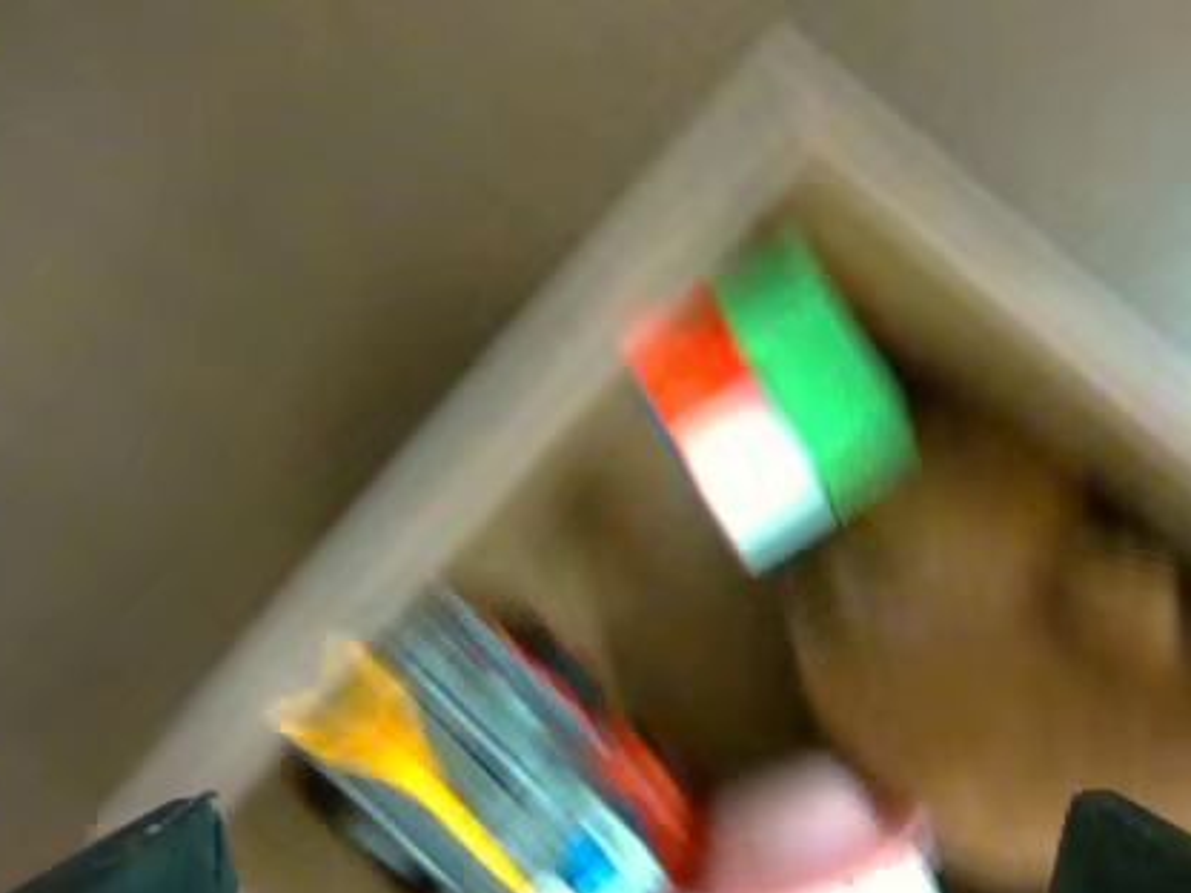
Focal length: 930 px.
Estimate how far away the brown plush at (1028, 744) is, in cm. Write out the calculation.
True size ≈ 7.8 cm
Opposite edges: (944, 849), (1172, 566)
Size in the image = √((1172 − 944)² + (849 − 566)²) = 363 px
Depth = focal length × true size ÷ size in the image = 930 × 7.8 ÷ 363 = 20.0 cm
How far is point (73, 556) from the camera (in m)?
0.283
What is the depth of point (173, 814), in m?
0.086
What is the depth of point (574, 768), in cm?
20.9
